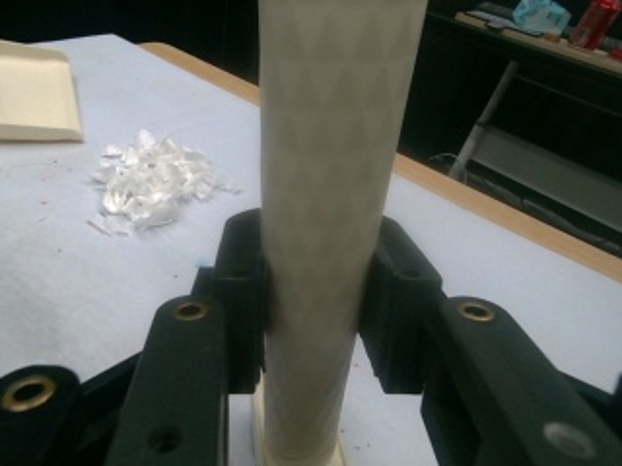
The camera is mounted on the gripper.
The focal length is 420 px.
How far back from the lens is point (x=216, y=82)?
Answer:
63.9 centimetres.
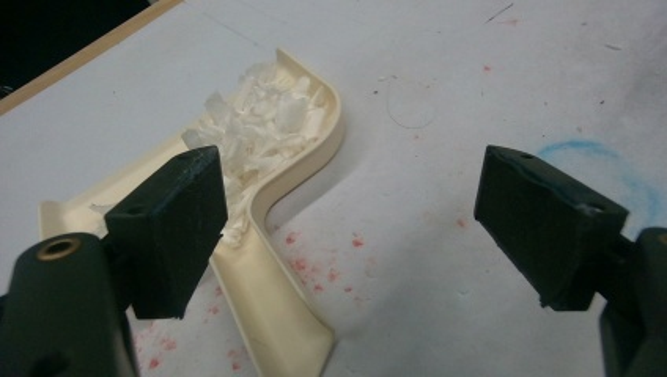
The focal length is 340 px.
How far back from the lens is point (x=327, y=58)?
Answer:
23.5 centimetres.
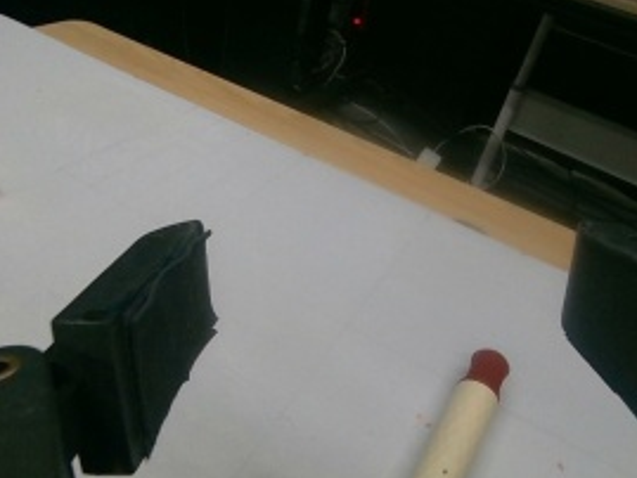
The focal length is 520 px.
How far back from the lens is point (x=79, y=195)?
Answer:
36.5 centimetres.
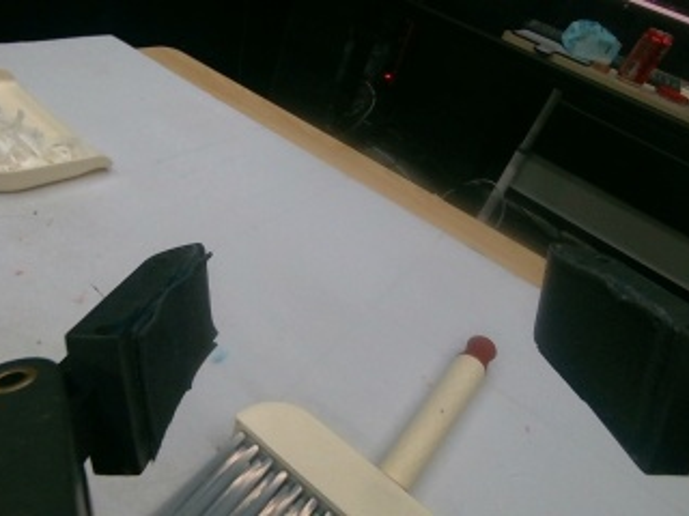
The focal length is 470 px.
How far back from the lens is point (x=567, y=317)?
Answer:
9.1 centimetres.
